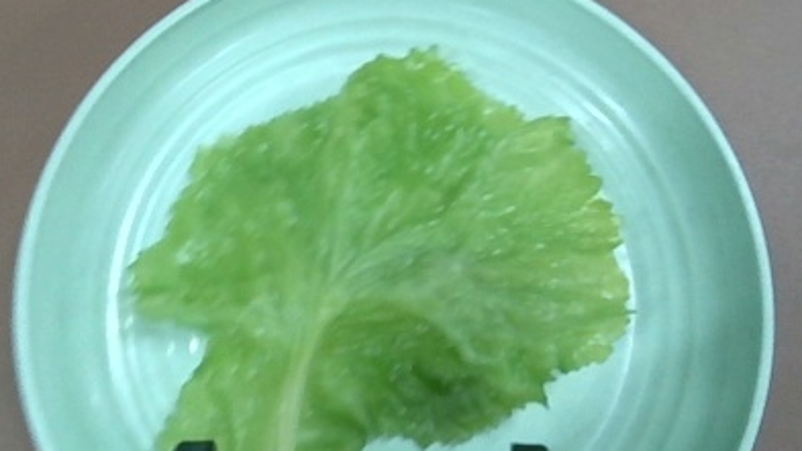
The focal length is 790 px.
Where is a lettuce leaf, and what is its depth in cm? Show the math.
Location: (388, 258)
Edges: (186, 189), (444, 442)
Span in the image = √((444 − 186)² + (442 − 189)²) = 361 px
Physical span ≈ 10.0 cm
Depth = focal length × physical span / span in the image = 790 × 10.0 / 361 = 21.9 cm
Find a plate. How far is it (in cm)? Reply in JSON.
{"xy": [652, 427], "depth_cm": 21.3}
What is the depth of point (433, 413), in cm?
20.7
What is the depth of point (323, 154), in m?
0.224
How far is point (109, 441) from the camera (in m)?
0.197
